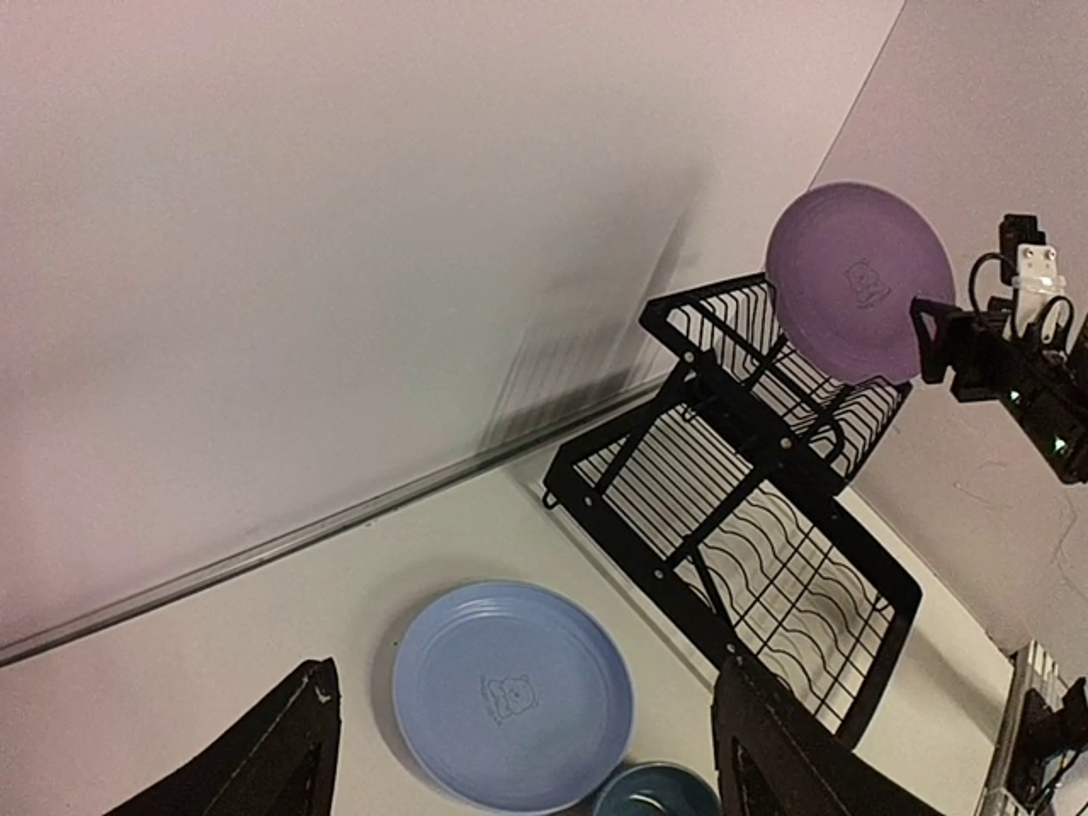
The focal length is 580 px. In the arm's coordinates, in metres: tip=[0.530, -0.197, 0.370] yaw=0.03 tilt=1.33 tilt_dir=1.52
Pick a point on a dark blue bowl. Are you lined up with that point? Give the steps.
Dark blue bowl: pixel (655, 796)
Spot straight below the gripper: below the image
Offset right in the image ~ 0.211 m
Offset up in the image ~ 0.053 m
Image right, in the arm's axes = (cos(yaw), sin(yaw)) = (cos(0.03), sin(0.03)) = (1.000, 0.030)
Image up, in the arm's axes = (-sin(yaw), cos(yaw)) = (-0.030, 1.000)
Move = offset right * image right + offset up * image up = 0.211 * (1.000, 0.030) + 0.053 * (-0.030, 1.000) = (0.209, 0.059) m
Goal = tip + move = (0.530, -0.197) + (0.209, 0.059) = (0.739, -0.138) m
Distance to move = sqrt(0.209**2 + 0.059**2) = 0.217 m
Lined up (within 0.02 m)? 0.217 >= 0.02, so no
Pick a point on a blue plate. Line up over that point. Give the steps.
Blue plate: pixel (512, 694)
Spot straight below the gripper: below the image
Offset right in the image ~ 0.095 m
Offset up in the image ~ 0.141 m
Image right, in the arm's axes = (cos(yaw), sin(yaw)) = (cos(0.03), sin(0.03)) = (1.000, 0.030)
Image up, in the arm's axes = (-sin(yaw), cos(yaw)) = (-0.030, 1.000)
Move = offset right * image right + offset up * image up = 0.095 * (1.000, 0.030) + 0.141 * (-0.030, 1.000) = (0.091, 0.144) m
Goal = tip + move = (0.530, -0.197) + (0.091, 0.144) = (0.621, -0.053) m
Distance to move = sqrt(0.091**2 + 0.144**2) = 0.170 m
Already lined up (within 0.02 m)? 0.170 >= 0.02, so no
